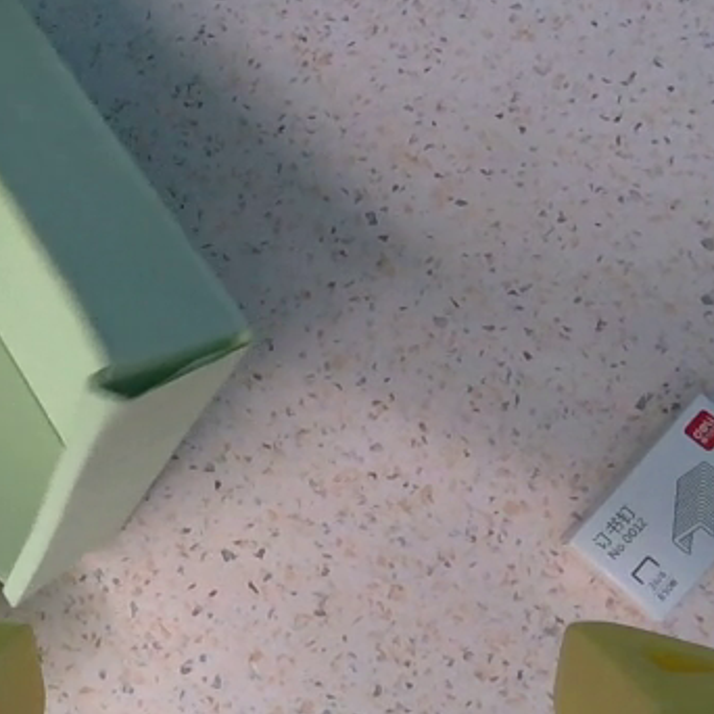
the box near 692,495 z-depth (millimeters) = 212
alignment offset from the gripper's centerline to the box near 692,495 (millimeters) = 105 to the right, 54 down
